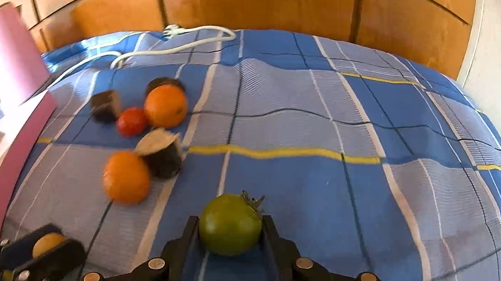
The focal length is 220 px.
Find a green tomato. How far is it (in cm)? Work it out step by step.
Location: (229, 232)
Edges: (199, 221), (262, 225)
Size in pixels = √((262 - 199)² + (225 - 221)²) = 63 px
True size ≈ 3.0 cm
Depth = focal length × true size / size in pixels = 220 × 3.0 / 63 = 10.5 cm
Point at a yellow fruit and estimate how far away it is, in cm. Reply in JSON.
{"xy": [47, 243], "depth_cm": 9.3}
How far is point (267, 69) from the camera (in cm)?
24.5
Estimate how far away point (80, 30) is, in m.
0.360
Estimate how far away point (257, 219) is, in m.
0.101
